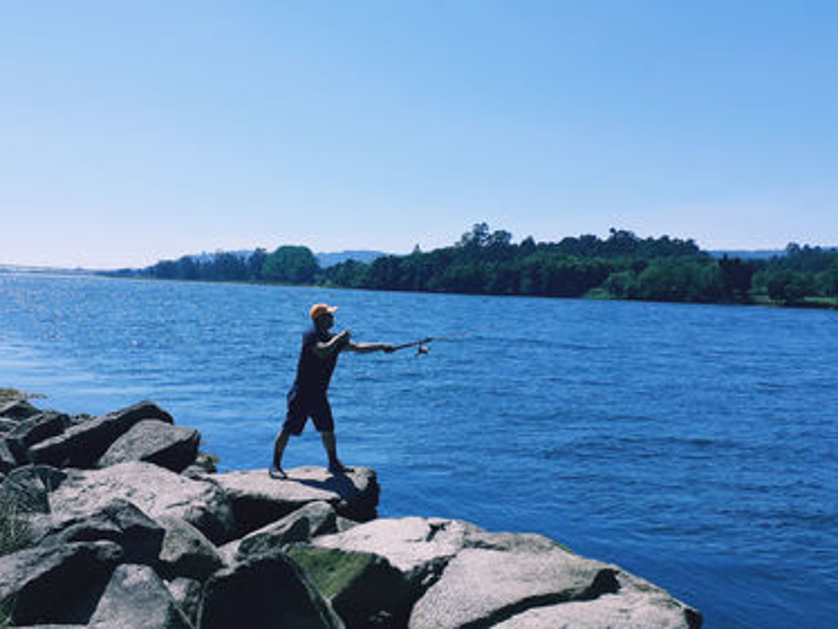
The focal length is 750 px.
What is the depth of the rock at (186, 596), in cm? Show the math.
Endpoints: (172, 579), (196, 620)
Physical span ≈ 38.9 cm
Span in the image = √((196 − 172)² + (620 − 579)²) = 48 px
Depth = focal length × physical span ÷ span in the image = 750 × 38.9 ÷ 48 = 607.8 cm
